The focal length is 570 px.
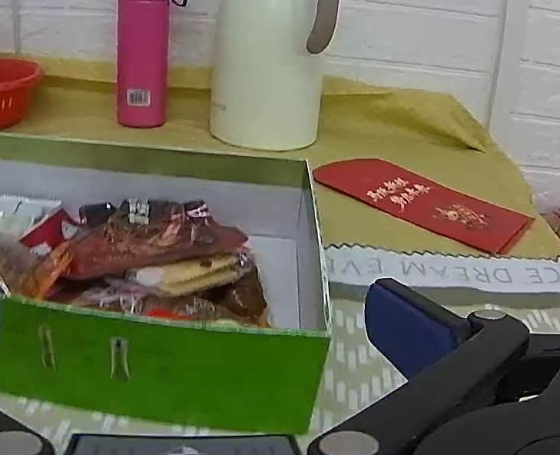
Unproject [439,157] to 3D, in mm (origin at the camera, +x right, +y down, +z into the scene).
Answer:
(193, -78, 670)

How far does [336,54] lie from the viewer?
72.2 cm

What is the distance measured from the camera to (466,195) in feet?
1.874

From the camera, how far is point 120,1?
2.047ft

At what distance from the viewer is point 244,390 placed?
0.263m

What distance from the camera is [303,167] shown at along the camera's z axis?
0.430 m

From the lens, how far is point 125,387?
0.264m

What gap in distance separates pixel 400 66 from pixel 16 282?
0.597m

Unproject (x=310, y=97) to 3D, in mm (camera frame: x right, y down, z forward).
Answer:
(37, -147, 643)

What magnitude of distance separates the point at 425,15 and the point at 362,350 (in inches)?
20.07

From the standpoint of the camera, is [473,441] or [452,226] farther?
[452,226]

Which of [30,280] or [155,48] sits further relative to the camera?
[155,48]

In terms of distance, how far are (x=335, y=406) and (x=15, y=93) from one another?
523 mm

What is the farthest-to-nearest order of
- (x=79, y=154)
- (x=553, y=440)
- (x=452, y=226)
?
(x=452, y=226) → (x=79, y=154) → (x=553, y=440)

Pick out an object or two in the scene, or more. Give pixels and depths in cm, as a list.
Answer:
- snacks (122,254): 32.9 cm
- red envelope (422,204): 54.4 cm

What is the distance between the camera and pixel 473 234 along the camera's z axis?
0.491 metres

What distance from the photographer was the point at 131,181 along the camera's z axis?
1.427 feet

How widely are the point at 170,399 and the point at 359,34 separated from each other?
1.882 ft
